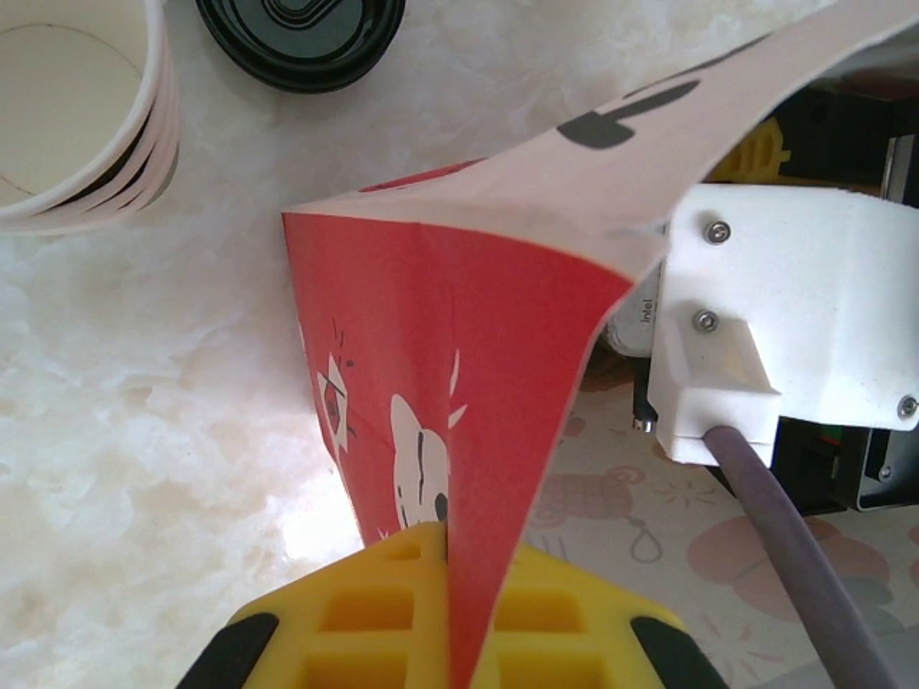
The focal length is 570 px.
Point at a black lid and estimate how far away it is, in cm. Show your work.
Location: (305, 46)
Opposite edges: (221, 46), (386, 46)
Size in pixels = 386 − 221 = 165 px
Physical size ≈ 7.1 cm
Depth = focal length × physical size / size in pixels = 570 × 7.1 / 165 = 24.5 cm
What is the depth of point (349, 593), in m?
0.071
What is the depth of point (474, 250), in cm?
6.9
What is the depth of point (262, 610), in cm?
6.5
